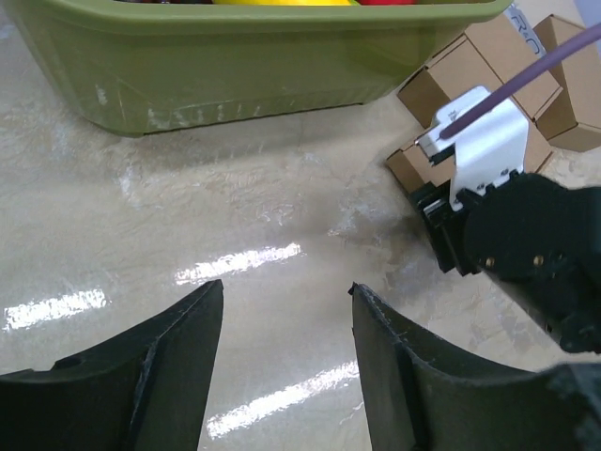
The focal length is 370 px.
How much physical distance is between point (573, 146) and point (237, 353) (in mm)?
549

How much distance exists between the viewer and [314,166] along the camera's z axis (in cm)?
37.3

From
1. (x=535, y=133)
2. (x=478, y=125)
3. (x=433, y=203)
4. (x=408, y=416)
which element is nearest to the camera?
(x=408, y=416)

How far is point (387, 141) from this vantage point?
41.7 centimetres

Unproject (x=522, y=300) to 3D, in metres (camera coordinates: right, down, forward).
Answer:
(0.125, 0.041, 0.210)

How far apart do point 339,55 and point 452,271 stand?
0.856 feet

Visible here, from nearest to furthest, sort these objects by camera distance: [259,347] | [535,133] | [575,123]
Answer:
[259,347], [535,133], [575,123]

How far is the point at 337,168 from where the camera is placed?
0.384 metres

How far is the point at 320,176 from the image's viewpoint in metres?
0.374

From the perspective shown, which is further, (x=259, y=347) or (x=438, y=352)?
(x=259, y=347)

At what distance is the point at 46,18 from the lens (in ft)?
0.562

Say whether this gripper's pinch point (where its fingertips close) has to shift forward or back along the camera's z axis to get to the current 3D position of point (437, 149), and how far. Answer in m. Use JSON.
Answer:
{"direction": "forward", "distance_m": 0.092}

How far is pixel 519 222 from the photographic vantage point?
7.60 inches

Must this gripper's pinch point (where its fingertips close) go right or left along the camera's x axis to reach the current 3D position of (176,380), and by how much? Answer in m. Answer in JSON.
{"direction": "left", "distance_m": 0.025}

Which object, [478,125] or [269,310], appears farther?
[269,310]

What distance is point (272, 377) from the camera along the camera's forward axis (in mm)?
309

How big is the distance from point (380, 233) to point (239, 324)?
0.171 m

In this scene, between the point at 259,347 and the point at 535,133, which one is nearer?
the point at 259,347

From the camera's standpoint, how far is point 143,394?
73mm

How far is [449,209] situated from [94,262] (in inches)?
10.89

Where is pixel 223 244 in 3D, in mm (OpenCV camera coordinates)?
(-73, 14, 321)

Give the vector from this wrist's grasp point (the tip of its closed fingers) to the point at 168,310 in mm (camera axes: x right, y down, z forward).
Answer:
(-33, 0, -40)

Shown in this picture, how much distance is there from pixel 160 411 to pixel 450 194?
239 millimetres

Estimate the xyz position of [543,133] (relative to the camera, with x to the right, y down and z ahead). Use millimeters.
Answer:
(338, -135, 517)

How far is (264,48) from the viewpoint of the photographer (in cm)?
23.1

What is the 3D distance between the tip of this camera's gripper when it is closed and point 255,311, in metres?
0.180

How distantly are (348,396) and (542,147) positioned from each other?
368mm
